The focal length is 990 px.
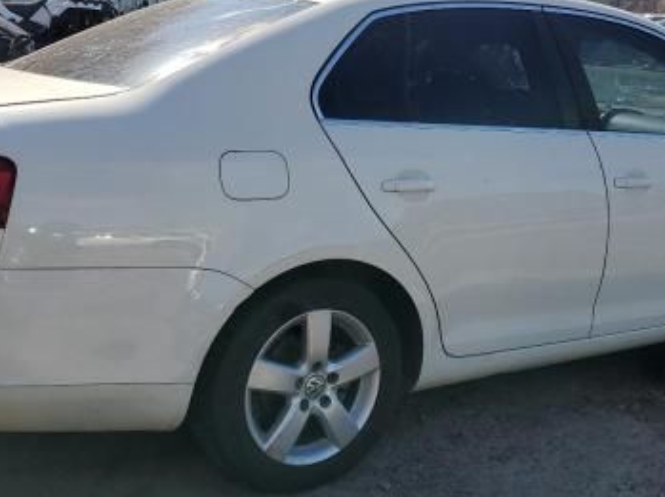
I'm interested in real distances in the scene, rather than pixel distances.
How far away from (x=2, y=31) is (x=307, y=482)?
9.84 meters

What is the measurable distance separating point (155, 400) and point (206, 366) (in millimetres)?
191

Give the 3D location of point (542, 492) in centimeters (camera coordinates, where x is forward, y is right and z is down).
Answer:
(352, 75, 87)

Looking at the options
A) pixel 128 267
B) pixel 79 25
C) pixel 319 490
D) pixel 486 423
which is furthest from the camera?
pixel 79 25

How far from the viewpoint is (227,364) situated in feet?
10.1

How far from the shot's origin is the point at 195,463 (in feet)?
11.7

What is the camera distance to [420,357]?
11.6ft

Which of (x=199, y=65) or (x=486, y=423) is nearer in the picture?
(x=199, y=65)

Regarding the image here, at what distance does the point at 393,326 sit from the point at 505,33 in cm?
125

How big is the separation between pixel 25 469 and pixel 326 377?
111cm

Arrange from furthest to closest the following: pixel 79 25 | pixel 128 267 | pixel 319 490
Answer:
1. pixel 79 25
2. pixel 319 490
3. pixel 128 267

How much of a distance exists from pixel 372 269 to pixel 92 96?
1.06 m

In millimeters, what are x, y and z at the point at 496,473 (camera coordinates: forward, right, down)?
(3647, 607, 832)

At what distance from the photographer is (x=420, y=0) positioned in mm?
3593

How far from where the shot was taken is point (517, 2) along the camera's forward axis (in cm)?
385

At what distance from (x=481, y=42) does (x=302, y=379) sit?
1.45 meters

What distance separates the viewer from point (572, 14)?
156 inches

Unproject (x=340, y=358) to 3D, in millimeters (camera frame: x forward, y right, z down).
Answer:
(3356, 26, 375)

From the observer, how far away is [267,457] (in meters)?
3.27

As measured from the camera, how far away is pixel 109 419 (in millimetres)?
3030

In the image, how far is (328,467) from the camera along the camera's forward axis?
11.1 ft

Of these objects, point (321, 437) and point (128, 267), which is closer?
point (128, 267)

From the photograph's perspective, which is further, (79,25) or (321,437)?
(79,25)
